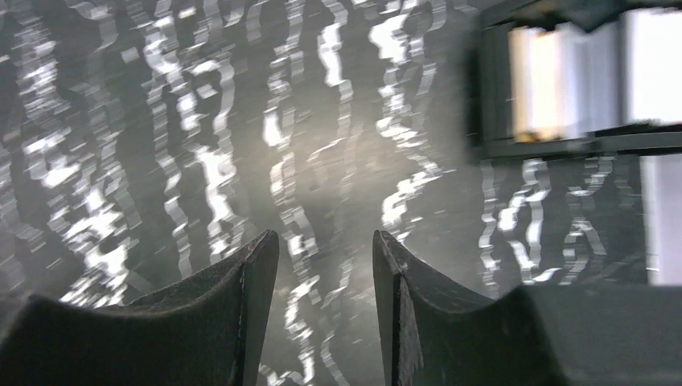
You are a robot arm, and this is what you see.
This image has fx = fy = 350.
Say the depth of point 662,230.
[A] 16 centimetres [B] 33 centimetres

[B] 33 centimetres

how far away is point 207,74 from point 351,105
[A] 90 centimetres [B] 47 centimetres [C] 13 centimetres [D] 24 centimetres

[C] 13 centimetres

Are the camera and point 351,105 separated by more than 17 centimetres?
[A] Yes [B] No

[A] Yes

Which of point 207,74 and point 516,322 is at the greater distance from the camera?
[A] point 516,322 [B] point 207,74

[B] point 207,74

distance camera point 367,166
[A] 31 centimetres [B] 139 centimetres [C] 65 centimetres [D] 297 centimetres

[A] 31 centimetres

